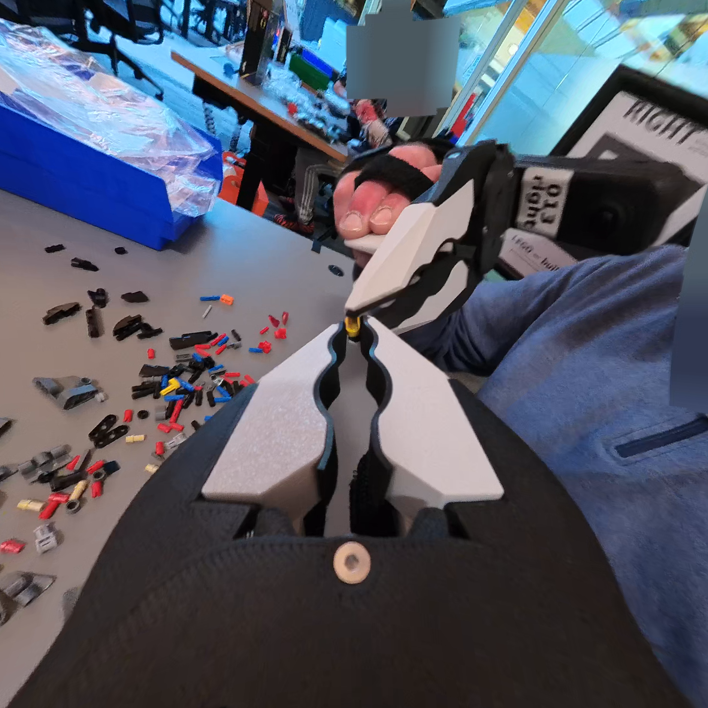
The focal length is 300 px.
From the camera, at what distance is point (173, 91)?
9.266 ft

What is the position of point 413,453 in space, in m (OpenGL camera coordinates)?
(0.014, -0.024, -0.072)

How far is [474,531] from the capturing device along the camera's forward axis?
0.057m

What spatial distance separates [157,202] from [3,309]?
0.586 ft

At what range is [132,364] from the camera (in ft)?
0.949

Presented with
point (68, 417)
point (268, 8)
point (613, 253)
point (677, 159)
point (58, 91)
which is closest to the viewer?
point (613, 253)

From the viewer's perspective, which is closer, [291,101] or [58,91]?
[58,91]

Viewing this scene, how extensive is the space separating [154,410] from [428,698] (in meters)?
0.302

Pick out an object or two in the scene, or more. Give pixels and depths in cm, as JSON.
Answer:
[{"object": "grey table", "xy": [244, 259], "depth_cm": 48.1}]

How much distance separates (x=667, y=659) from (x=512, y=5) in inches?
222.44

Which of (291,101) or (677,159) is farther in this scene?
(291,101)

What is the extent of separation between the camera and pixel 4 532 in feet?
0.610

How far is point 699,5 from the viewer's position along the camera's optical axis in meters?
2.253

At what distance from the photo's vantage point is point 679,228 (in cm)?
42.0

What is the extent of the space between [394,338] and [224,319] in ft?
1.054

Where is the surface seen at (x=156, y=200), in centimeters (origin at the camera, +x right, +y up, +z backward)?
(-22.8, 17.7, -34.7)

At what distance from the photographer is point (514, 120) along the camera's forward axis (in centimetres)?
318.0

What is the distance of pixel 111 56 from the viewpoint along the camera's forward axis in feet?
7.488
